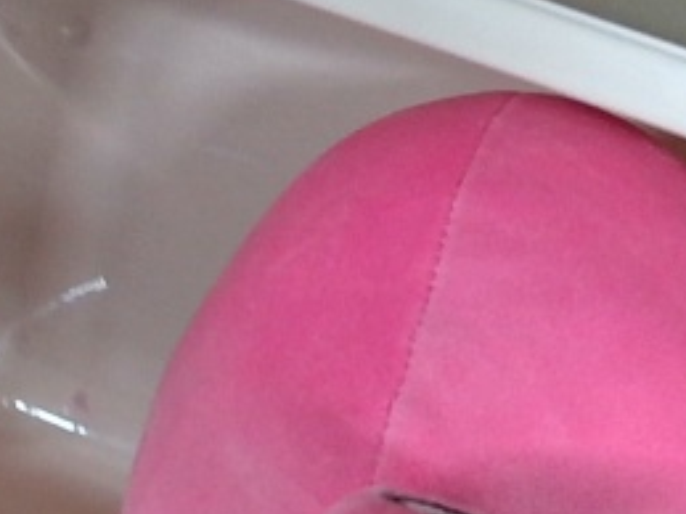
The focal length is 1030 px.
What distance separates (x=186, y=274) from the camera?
35.8 cm

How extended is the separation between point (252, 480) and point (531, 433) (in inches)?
1.87

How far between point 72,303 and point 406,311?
0.220m

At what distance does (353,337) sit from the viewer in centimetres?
17.7

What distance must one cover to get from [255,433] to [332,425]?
0.048ft

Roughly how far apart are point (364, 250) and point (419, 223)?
11 mm

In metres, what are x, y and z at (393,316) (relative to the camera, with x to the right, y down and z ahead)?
(0.009, 0.010, 0.177)

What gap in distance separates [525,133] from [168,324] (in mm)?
198

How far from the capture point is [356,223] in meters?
0.192

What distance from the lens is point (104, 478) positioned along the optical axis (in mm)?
376

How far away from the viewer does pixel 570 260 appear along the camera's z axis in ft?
0.592

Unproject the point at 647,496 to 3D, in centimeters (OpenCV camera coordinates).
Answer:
(5.2, 4.1, 16.9)

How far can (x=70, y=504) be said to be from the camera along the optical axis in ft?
1.214

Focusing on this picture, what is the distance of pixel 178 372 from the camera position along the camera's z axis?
7.98 inches

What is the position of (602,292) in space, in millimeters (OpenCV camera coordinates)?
(46, 6, 179)

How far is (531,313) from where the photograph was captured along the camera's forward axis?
17.5 centimetres

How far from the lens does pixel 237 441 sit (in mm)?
179

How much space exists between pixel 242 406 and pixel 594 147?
3.27 inches
